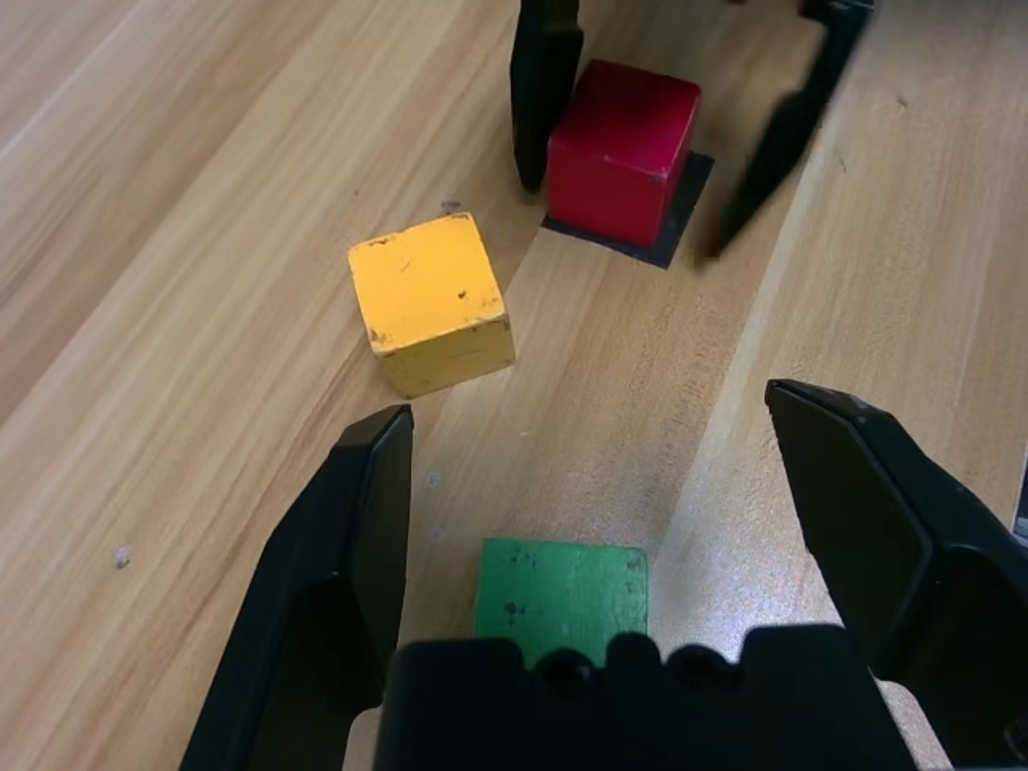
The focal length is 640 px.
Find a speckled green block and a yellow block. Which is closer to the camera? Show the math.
Speckled green block: pixel (551, 595), depth: about 14.8 cm
Yellow block: pixel (437, 322), depth: about 18.2 cm
Compare the depths: 14.8 < 18.2
Answer: speckled green block
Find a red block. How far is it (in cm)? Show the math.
Position in the image: (619, 143)
Edges: (594, 233), (640, 71)
Size in pixels = sqrt((640 - 594)^2 + (233 - 71)^2) = 168 px
Actual size: about 5.5 cm
Depth = focal length * actual size / size in pixels = 640 * 5.5 / 168 = 21.0 cm
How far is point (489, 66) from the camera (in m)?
0.27
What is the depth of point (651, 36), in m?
0.27
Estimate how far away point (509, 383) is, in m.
0.21
